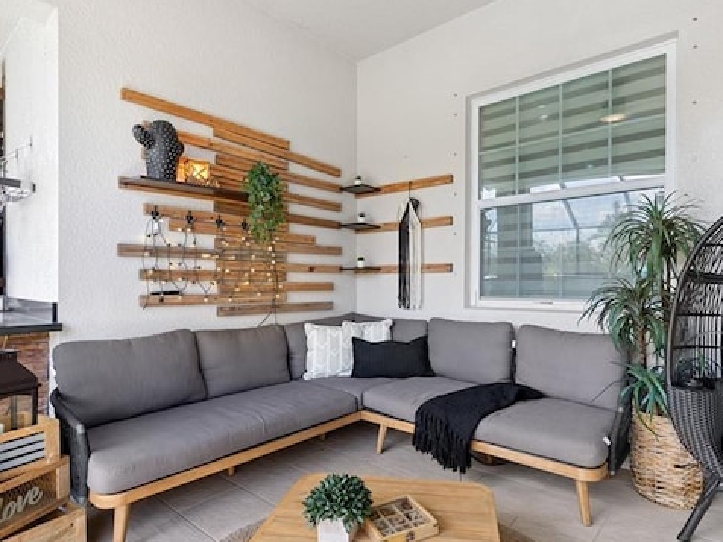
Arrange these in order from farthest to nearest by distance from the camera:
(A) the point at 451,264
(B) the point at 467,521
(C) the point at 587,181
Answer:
(A) the point at 451,264, (C) the point at 587,181, (B) the point at 467,521

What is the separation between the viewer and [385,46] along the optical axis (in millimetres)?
3999

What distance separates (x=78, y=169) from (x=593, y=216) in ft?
10.2

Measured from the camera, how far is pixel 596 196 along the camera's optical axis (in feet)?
9.41

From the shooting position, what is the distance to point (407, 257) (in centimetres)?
379

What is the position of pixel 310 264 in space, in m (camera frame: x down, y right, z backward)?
(-0.04, -0.42, -3.82)

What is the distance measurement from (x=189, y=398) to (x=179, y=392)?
3.0 inches

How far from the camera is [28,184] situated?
2756 mm

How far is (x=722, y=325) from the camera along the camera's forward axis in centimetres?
226

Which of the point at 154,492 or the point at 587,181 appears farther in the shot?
the point at 587,181

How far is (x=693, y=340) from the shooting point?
2.29 meters

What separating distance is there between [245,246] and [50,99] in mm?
1350

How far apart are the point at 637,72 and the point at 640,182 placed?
71 cm

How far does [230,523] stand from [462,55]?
350 cm

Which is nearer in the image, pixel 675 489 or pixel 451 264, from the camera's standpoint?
pixel 675 489

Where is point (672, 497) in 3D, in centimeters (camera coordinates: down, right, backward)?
(112, 155, -204)

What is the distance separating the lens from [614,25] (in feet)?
9.02

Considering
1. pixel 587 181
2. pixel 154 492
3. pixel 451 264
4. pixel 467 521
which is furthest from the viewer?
pixel 451 264

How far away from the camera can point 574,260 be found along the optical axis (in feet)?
9.60

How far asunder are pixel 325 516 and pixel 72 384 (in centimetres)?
155

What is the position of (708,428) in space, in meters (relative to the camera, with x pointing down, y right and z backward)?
(0.69, 1.51, -1.79)

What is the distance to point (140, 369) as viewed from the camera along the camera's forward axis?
8.02 ft

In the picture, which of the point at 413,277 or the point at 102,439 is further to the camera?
the point at 413,277
